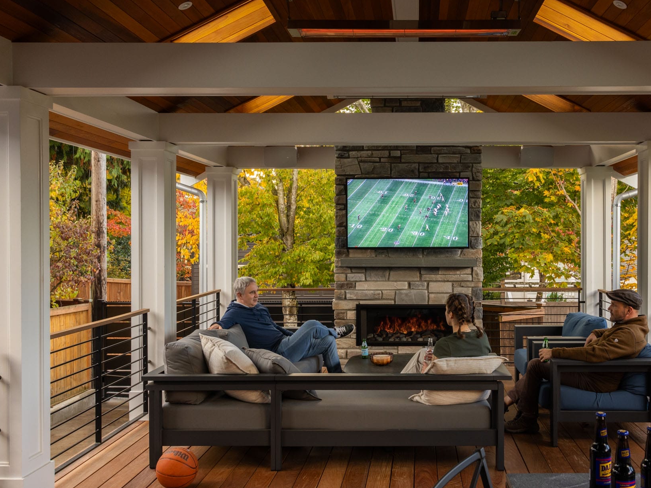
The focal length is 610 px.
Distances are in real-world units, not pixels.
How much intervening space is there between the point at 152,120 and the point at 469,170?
11.7 feet

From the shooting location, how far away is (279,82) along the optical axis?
3.58 meters

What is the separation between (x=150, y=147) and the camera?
563cm

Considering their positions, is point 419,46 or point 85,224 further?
point 85,224

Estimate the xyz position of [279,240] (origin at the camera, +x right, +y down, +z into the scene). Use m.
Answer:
(-0.83, -0.06, 11.62)

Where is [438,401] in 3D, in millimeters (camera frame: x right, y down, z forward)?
(728, 1018, 3871)

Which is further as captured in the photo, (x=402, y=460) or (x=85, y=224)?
(x=85, y=224)

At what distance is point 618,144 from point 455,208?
2075mm

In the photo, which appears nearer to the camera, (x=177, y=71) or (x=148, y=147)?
(x=177, y=71)

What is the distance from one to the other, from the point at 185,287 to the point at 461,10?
28.3 ft

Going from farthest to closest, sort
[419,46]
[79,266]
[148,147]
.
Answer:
1. [79,266]
2. [148,147]
3. [419,46]

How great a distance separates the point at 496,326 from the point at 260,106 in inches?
188

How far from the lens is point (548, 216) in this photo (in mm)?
10268

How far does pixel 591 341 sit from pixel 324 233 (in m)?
7.62

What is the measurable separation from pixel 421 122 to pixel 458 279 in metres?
2.37

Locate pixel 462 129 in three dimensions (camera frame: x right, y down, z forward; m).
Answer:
(1.22, -1.02, 5.36)

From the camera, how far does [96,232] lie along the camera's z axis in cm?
1087

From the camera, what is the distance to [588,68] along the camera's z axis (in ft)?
11.1

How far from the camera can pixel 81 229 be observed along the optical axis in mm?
10903

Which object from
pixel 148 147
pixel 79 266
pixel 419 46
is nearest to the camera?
pixel 419 46

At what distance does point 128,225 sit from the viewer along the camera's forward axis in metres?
13.2

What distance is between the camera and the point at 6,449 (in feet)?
11.5

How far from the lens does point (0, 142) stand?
3.52 metres
